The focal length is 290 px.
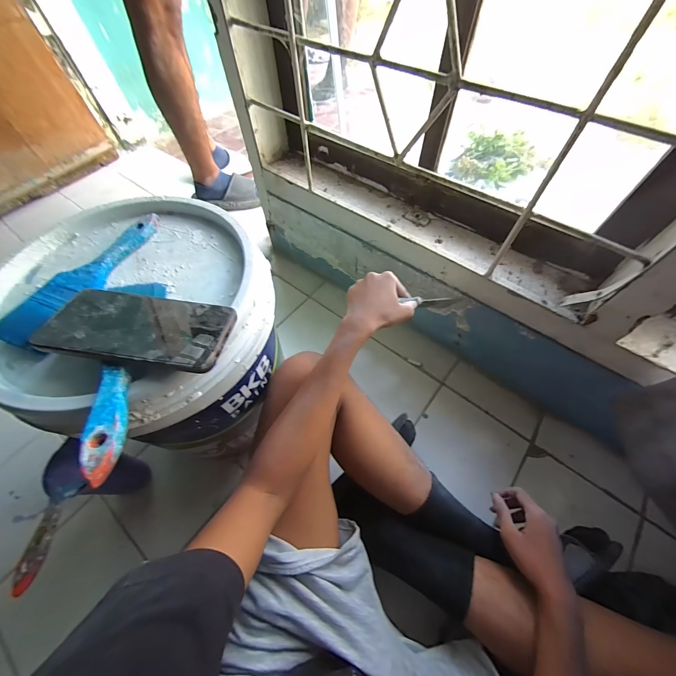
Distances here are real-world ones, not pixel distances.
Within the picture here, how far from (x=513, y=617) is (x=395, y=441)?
0.774 ft

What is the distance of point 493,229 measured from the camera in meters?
0.54

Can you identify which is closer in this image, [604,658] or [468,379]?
[604,658]

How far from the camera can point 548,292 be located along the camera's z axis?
0.47 meters

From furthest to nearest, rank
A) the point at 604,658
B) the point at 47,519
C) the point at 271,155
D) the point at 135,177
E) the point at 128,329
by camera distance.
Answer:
the point at 135,177 > the point at 271,155 > the point at 47,519 > the point at 604,658 > the point at 128,329

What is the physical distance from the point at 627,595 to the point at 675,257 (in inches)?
18.90

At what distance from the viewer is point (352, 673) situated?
1.056ft

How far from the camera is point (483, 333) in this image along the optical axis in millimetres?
582

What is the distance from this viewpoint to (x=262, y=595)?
0.36m

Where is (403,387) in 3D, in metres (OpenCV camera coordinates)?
(0.150, 0.112, 0.666)

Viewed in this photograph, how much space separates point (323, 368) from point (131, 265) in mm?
267

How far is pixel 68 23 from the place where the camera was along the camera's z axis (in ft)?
3.00

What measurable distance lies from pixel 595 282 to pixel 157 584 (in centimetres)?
66.5

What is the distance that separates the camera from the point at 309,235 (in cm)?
71.4

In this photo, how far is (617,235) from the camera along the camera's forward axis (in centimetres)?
41.6

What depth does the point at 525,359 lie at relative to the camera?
56.6 centimetres

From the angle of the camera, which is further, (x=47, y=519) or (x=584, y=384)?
(x=584, y=384)

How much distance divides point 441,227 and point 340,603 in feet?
2.00

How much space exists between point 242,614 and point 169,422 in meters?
0.25

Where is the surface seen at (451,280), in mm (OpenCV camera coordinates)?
(208, -106, 538)

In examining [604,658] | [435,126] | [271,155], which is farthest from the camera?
[271,155]

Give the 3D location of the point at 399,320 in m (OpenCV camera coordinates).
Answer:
(0.086, -0.025, 0.409)

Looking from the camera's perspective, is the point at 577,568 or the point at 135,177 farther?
the point at 135,177
